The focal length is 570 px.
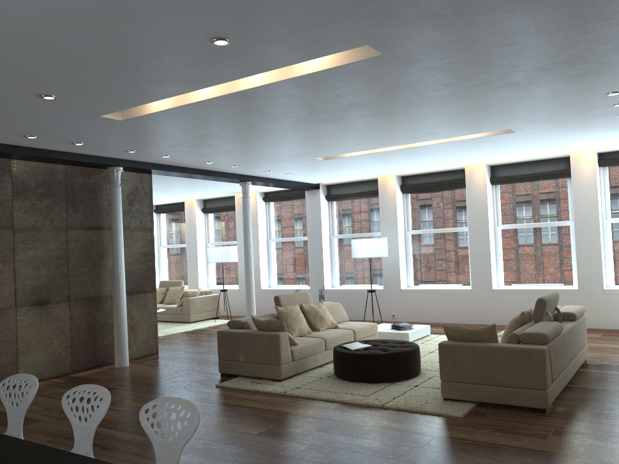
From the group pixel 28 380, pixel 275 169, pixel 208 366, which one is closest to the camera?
pixel 28 380

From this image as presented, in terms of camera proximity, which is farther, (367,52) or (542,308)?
(542,308)

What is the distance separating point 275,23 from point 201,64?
928 mm

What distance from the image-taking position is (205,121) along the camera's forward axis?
19.9ft

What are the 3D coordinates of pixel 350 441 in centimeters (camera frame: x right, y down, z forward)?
(33, 170, 459)

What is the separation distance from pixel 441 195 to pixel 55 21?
9071 mm

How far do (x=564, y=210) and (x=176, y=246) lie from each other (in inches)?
389

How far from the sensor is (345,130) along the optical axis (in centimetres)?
687

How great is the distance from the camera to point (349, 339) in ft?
26.4

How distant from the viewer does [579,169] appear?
9.66m

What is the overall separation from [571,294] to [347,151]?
4.75 metres

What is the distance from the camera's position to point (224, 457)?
14.3 feet

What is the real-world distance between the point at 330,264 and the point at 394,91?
25.6 ft

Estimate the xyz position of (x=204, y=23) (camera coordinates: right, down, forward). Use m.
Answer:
(-0.65, -1.29, 3.48)

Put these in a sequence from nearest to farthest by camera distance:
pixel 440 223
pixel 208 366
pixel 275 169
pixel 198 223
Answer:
pixel 208 366
pixel 275 169
pixel 440 223
pixel 198 223

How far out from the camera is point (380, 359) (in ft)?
20.9

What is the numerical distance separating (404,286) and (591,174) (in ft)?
13.4

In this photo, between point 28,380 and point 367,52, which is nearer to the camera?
point 28,380

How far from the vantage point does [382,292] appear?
1173 centimetres

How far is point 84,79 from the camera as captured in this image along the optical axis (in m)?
4.48

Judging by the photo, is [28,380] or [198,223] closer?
[28,380]

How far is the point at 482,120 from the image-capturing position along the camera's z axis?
6.68 metres

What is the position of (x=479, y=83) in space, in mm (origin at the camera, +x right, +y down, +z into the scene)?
(1535, -1339, 5105)
